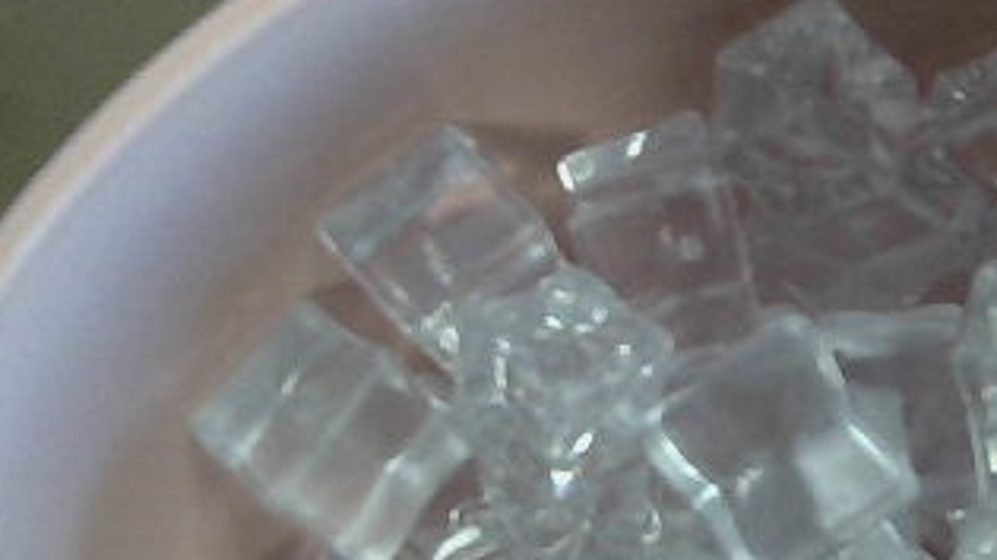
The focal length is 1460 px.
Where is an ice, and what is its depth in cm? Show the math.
Location: (438, 235)
Edge pixels: (377, 298), (504, 184)
Apparent span = √((504 - 377)² + (298 - 184)²) = 171 px
Real span ≈ 2.0 cm
Distance from the camera = focal length × real span / apparent span = 1460 × 2.0 / 171 = 17.1 cm
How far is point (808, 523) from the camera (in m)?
0.17
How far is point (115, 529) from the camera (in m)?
0.17
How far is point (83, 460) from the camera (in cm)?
15.8
